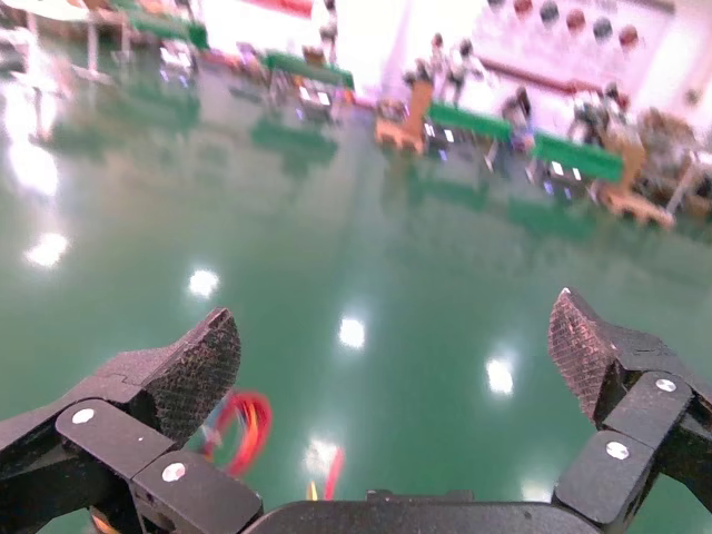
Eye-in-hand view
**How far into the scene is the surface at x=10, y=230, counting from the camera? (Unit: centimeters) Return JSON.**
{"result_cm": 222.8}

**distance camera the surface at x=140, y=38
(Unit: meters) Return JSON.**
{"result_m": 5.788}

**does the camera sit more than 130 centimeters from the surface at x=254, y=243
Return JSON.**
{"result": true}

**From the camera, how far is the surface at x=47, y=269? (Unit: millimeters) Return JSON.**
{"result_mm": 2051}

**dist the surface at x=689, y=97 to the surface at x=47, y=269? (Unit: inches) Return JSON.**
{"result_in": 241.1}

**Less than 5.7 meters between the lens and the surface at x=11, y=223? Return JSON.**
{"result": true}

